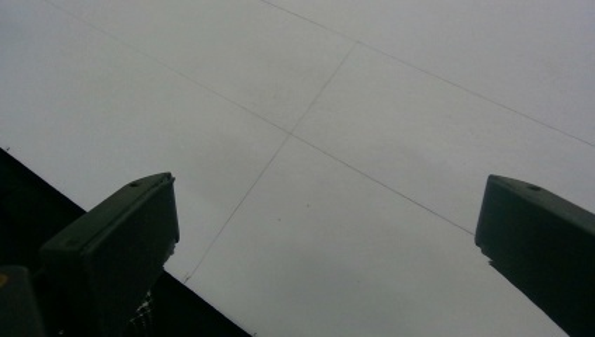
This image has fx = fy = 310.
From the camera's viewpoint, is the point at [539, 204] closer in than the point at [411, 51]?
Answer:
Yes.
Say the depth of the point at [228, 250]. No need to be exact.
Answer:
175 millimetres.
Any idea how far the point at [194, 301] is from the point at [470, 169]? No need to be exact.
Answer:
182 millimetres.
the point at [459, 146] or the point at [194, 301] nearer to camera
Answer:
The point at [194, 301].
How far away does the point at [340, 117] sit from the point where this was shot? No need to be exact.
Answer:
206 millimetres.
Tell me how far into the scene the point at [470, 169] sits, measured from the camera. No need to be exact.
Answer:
190 millimetres.
